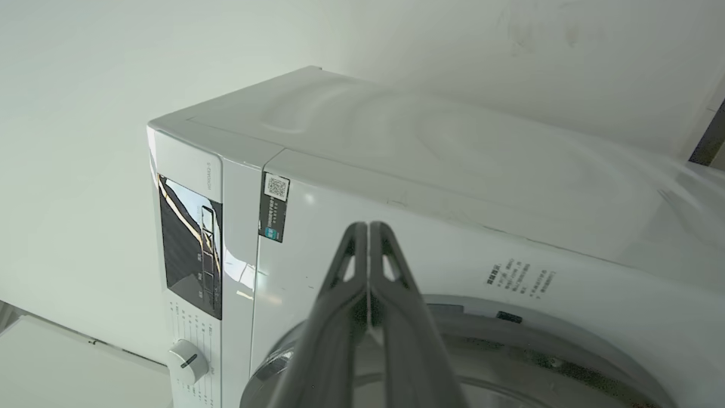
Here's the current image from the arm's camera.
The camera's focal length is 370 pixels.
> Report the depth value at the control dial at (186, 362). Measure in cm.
44.7
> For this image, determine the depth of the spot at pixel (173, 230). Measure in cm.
38.5
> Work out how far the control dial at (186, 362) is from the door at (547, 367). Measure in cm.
40.0
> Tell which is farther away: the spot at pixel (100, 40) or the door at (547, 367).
spot at pixel (100, 40)
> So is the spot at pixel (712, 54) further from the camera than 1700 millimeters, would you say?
No
